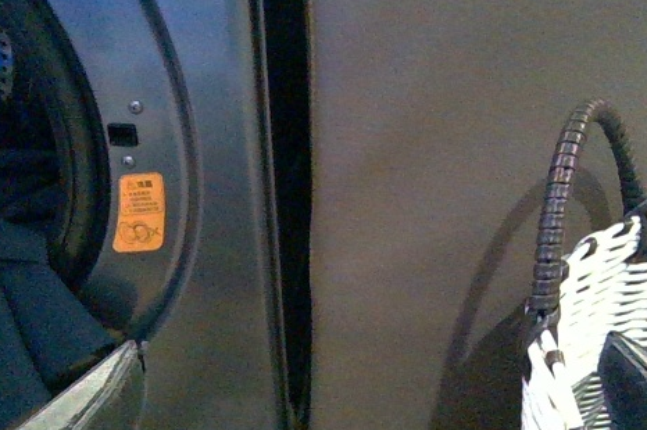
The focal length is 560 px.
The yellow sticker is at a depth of 14.7 inches.
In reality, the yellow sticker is 1.3 inches wide.
